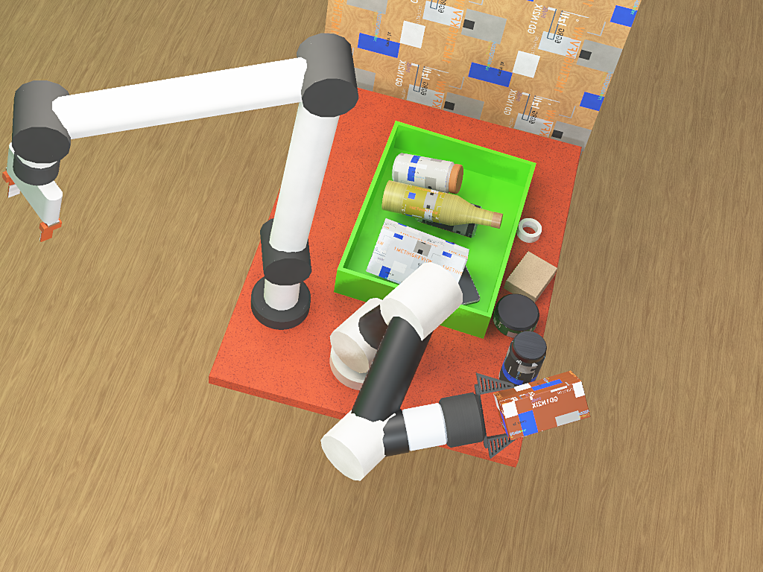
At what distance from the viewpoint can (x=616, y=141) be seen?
4006 mm

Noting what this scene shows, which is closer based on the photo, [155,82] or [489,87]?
[155,82]

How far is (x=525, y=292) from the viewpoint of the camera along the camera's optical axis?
2482mm

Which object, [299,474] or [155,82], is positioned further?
[299,474]

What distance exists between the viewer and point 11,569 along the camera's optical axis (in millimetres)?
3003

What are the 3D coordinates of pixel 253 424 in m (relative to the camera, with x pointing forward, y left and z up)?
(3.294, 0.328, -0.355)

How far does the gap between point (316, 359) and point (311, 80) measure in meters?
0.66

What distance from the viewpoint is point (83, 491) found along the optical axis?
313.3cm

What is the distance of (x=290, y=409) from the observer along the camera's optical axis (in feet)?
10.93

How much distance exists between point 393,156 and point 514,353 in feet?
1.91

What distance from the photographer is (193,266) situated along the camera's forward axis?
354.9 centimetres

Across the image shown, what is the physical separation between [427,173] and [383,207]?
0.11 metres

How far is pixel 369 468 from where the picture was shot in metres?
2.05

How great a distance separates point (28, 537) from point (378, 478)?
2.833 feet

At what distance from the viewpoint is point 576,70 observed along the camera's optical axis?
2616 millimetres

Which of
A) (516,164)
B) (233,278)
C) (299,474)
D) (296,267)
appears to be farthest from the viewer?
(233,278)

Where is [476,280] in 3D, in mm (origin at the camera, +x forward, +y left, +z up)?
(2513, -186, 11)

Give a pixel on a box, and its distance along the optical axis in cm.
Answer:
(412, 252), 239.8 cm
